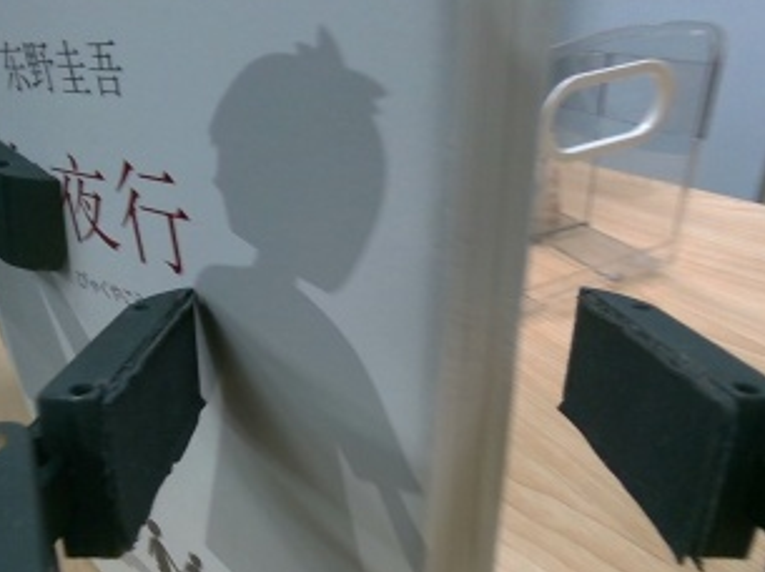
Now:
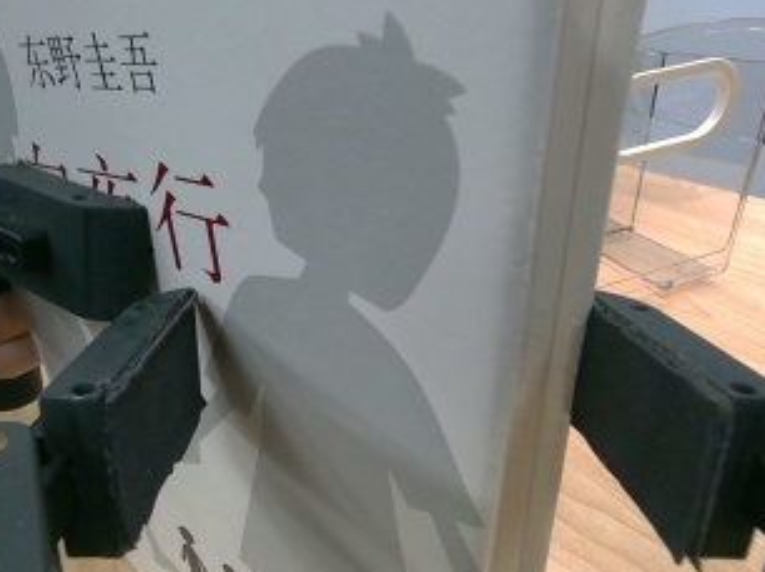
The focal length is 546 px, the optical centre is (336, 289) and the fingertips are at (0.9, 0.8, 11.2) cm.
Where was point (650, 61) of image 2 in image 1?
[597, 61]
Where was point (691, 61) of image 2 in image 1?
[631, 62]
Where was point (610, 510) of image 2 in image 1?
[556, 494]
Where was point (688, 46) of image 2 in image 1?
[631, 47]
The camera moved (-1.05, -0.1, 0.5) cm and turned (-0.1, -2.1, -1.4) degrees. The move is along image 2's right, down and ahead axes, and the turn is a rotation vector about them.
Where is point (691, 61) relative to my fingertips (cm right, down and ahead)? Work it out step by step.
Same point in image 1: (631, 62)
Lens distortion: small
Without the rotation = (631, 62) rotated by (0.1, 2.1, 1.4) degrees = (663, 64)
Shift in x = 663 − 691 = -28 px
Pixels from centre = 663 − 336 = 327 px
Depth = (focal length × move right − pixels from centre × move ahead) / shift = (546 × (-1.05) − 327 × 0.5) / (-28) = (-573.3 − 163.5) / (-28) = -736.8 / (-28) = 26.3 cm
Right of the camera ≈ 17.3 cm
Down from the camera ≈ -11.1 cm
From the fingertips = (right, down, depth) − fingertips = (17.3, -11.1, 26.3) − (0.9, 0.8, 11.2) = (16.4, -11.9, 15.1) cm
Between the fingers? no
